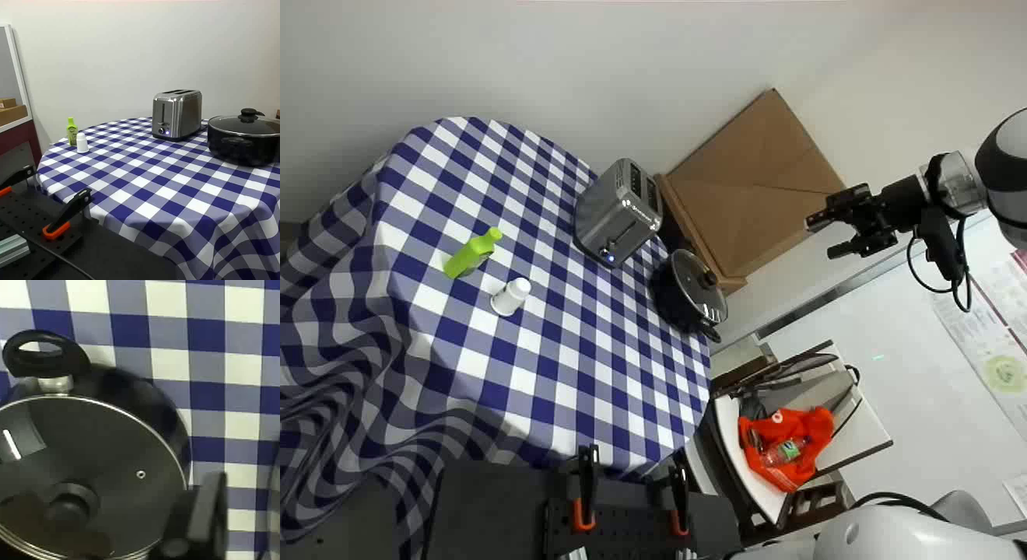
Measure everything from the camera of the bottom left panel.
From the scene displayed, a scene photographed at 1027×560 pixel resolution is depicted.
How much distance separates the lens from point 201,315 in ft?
2.076

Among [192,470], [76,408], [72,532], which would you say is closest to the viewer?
[76,408]

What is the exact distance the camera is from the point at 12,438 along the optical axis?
0.650 metres

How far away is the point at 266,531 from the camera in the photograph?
781mm

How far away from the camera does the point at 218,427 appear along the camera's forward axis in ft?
2.312

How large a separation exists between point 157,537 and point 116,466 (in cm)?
10.8

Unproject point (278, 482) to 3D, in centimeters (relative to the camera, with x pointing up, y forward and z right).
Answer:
(-7.7, 66.0, 16.9)

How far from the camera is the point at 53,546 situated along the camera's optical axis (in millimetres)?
705

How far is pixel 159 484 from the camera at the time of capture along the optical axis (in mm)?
637

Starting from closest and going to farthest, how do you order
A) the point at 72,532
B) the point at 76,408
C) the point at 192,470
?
the point at 76,408, the point at 72,532, the point at 192,470

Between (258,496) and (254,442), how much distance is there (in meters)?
0.091

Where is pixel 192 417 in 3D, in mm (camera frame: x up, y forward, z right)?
(3, 706, 67)

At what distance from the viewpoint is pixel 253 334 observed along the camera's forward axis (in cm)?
63.0

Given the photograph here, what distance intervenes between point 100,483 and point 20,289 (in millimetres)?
234

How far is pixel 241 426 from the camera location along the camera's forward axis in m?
0.696

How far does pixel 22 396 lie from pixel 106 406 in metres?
0.098

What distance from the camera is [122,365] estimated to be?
0.687 meters

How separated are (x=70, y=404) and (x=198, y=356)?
0.159m

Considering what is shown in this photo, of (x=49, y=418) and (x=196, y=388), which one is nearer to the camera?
(x=49, y=418)

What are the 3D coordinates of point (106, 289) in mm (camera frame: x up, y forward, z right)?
(145, 642, -34)

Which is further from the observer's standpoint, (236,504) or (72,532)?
(236,504)

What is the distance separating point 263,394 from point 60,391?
0.236m
